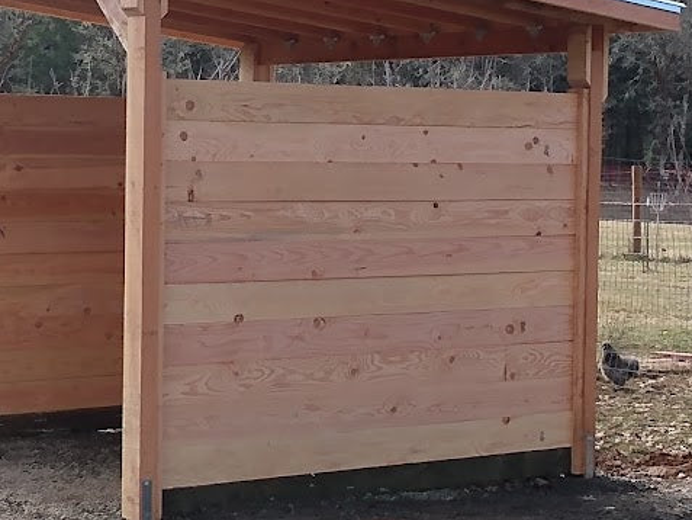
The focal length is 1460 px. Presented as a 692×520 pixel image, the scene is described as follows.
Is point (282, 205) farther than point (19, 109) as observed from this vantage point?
No

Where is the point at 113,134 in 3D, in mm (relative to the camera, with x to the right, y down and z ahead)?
(-1197, -647, 7476)

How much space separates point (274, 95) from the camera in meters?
5.79

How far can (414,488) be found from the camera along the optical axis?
633 centimetres

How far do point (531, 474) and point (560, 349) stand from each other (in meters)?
0.59

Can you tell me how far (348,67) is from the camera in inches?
866

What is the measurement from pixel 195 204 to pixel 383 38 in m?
2.52

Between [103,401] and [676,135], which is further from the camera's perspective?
[676,135]

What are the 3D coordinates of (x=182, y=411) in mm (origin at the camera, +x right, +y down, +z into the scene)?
(-630, 583, 5600)

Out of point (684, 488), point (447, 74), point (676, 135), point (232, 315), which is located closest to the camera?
point (232, 315)

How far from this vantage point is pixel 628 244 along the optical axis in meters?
22.3

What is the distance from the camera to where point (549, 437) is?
678 cm

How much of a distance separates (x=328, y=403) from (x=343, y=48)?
103 inches

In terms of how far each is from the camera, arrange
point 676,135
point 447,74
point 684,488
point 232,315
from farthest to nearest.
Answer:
1. point 676,135
2. point 447,74
3. point 684,488
4. point 232,315

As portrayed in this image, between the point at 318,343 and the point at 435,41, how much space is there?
89.1 inches

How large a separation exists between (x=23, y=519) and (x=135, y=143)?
5.03ft

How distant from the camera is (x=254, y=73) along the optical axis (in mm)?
8395

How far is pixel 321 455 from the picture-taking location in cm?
603

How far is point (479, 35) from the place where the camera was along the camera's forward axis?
24.1 ft

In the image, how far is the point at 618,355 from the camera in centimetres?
1016

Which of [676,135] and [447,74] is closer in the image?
[447,74]

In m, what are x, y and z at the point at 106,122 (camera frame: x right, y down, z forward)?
(-1.23, -0.70, 7.44)

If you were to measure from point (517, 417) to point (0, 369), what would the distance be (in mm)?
2563
